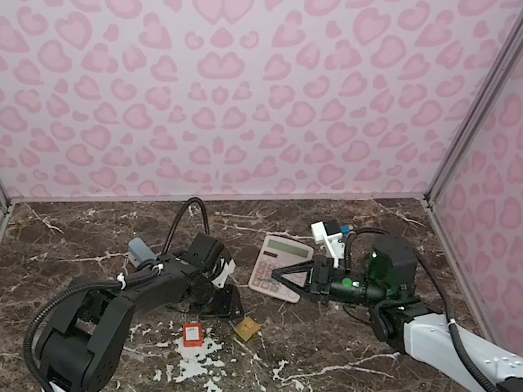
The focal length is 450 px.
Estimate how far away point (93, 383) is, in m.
0.559
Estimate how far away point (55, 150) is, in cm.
114.7
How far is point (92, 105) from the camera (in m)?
1.049
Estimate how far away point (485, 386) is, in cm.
46.2
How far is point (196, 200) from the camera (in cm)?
89.0
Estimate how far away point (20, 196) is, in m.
1.256
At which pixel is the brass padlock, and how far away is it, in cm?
(247, 328), 96.8 cm
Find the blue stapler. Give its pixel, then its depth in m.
(140, 252), 1.044 m
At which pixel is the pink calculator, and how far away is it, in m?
(277, 252), 1.080 m
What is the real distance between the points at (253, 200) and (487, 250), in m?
0.572
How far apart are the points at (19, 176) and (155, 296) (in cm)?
71.0
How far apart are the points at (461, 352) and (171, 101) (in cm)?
77.9
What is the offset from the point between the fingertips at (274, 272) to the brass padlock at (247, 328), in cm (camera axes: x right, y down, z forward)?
-2.9, 13.2, 16.5
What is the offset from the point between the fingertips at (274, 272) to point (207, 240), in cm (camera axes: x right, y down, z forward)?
-11.8, -5.8, 3.3
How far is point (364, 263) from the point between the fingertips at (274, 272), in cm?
15.2
